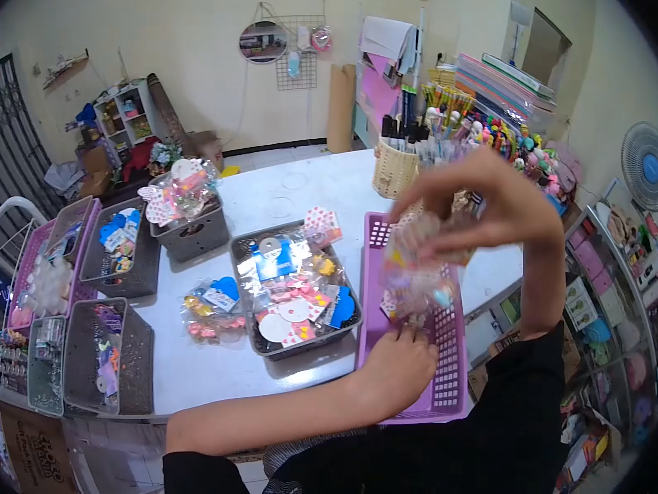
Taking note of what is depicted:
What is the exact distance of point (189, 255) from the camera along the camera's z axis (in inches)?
12.97

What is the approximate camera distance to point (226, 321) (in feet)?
0.885

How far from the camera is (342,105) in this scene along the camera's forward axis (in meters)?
2.052

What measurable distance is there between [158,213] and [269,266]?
17.6 centimetres

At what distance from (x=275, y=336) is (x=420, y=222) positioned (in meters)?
0.158

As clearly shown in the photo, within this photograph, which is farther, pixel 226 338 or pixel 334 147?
pixel 334 147

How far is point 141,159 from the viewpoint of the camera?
1538 millimetres

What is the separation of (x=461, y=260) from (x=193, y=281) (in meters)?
0.324

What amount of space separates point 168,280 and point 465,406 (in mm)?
407

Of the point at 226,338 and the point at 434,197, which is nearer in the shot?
the point at 434,197

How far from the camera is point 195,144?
6.149ft

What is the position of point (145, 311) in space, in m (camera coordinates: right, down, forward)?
(-0.258, 0.094, 0.281)

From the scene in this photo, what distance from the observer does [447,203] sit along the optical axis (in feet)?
0.530

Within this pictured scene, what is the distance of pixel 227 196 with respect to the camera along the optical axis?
42.5 centimetres

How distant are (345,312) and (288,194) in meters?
0.264

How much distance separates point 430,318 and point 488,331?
1.441 meters

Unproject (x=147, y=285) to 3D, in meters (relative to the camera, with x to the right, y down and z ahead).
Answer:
(-0.243, 0.054, 0.275)

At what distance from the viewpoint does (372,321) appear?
314 millimetres

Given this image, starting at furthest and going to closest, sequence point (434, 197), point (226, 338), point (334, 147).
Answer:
point (334, 147) > point (226, 338) > point (434, 197)

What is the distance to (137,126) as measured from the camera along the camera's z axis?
1517 mm

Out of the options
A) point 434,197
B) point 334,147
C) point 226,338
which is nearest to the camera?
point 434,197

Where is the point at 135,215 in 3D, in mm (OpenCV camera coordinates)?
(-283, -44, 290)
